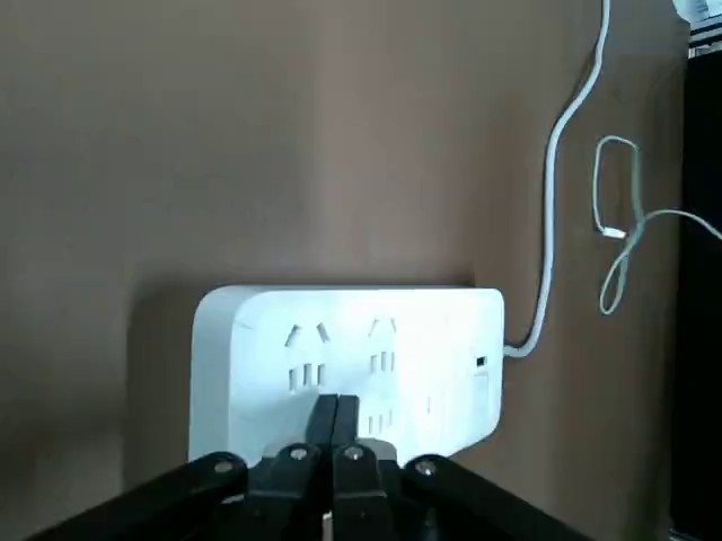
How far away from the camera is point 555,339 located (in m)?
0.41

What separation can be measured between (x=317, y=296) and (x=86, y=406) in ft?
0.26

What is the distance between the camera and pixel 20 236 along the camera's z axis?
0.382 ft

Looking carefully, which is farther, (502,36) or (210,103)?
(502,36)

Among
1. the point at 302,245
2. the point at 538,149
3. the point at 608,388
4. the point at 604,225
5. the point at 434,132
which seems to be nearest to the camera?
the point at 302,245

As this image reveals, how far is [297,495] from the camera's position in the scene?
3.64 inches

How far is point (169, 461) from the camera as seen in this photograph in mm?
147

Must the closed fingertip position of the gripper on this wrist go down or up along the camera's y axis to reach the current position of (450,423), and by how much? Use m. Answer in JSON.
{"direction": "down", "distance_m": 0.024}

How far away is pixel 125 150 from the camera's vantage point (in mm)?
135

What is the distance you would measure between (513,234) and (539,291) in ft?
0.23

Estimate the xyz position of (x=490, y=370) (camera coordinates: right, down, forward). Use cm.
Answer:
(7.4, 5.4, 25.3)

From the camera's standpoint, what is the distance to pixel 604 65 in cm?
50.8

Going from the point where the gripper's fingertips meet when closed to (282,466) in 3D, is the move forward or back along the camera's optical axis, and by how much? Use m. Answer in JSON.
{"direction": "back", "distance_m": 0.053}

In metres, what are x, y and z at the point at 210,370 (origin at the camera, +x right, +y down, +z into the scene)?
(-0.049, 0.030, 0.141)

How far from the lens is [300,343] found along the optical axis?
0.15m

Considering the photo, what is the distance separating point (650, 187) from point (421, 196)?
65.7 centimetres

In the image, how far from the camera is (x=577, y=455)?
0.47m

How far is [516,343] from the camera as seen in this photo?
351 mm

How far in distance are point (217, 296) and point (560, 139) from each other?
1.228ft

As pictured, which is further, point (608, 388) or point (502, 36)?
point (608, 388)

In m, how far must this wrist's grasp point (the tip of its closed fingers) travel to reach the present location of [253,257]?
0.07

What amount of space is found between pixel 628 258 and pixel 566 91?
31.4 cm

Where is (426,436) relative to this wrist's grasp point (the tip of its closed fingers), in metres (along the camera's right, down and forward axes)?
(0.039, 0.025, 0.051)

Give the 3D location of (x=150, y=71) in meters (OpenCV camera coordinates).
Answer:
(-0.068, -0.066, 0.140)

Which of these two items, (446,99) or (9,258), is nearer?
(9,258)

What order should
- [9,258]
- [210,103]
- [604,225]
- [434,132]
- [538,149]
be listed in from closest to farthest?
[9,258]
[210,103]
[434,132]
[538,149]
[604,225]

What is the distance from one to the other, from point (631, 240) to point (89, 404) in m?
0.69
